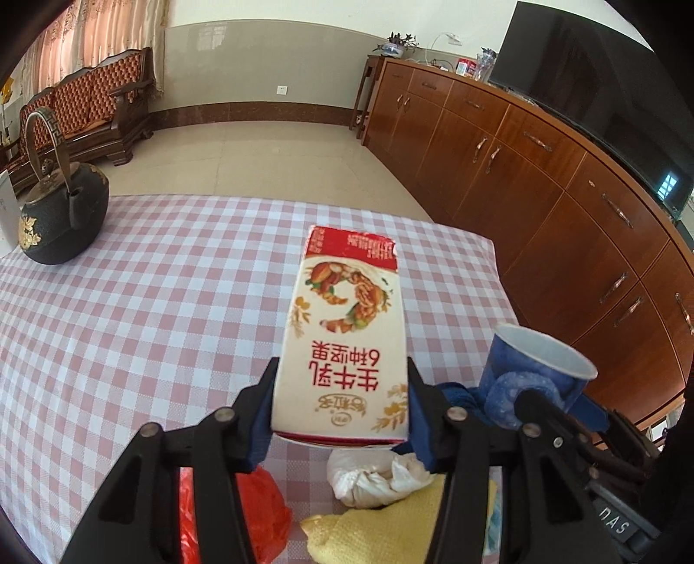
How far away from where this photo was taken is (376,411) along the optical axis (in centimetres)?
9.0

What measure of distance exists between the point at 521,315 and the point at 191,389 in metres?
1.057

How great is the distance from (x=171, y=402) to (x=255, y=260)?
154 mm

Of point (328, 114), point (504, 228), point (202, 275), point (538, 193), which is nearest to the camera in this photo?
point (202, 275)

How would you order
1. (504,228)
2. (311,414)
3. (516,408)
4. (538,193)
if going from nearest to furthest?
(311,414) < (516,408) < (538,193) < (504,228)

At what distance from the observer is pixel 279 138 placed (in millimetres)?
1692

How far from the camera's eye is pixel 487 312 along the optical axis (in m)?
0.268

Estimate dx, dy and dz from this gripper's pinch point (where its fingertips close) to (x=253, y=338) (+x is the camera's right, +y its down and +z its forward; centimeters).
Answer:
(-6.7, -0.1, 6.9)

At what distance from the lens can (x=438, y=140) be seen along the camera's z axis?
1.114 m

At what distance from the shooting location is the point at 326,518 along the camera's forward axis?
0.107 metres

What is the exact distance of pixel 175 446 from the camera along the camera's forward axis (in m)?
0.062

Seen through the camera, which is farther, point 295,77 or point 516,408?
point 295,77

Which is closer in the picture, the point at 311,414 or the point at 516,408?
the point at 311,414

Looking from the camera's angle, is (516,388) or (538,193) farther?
(538,193)

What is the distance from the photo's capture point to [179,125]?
166.8 centimetres

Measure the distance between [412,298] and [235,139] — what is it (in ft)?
6.305

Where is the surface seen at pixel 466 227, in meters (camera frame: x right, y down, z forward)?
(0.575, -0.310, 1.074)

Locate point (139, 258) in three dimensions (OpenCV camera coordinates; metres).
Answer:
(-0.212, -0.039, 0.223)

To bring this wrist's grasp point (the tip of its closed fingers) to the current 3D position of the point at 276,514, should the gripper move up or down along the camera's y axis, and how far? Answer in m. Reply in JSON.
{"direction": "down", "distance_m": 0.080}

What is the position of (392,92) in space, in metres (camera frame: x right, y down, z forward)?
(0.356, -1.352, 1.360)

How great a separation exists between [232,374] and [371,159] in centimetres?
184.8

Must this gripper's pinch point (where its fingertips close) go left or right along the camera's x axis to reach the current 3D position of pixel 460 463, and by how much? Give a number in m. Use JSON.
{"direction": "right", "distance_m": 0.032}

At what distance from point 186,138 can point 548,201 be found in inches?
88.69

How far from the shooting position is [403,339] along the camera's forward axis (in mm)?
109

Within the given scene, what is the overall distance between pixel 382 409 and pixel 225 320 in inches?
6.25

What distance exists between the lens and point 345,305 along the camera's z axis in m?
0.116

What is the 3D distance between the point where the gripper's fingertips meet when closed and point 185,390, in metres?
0.119
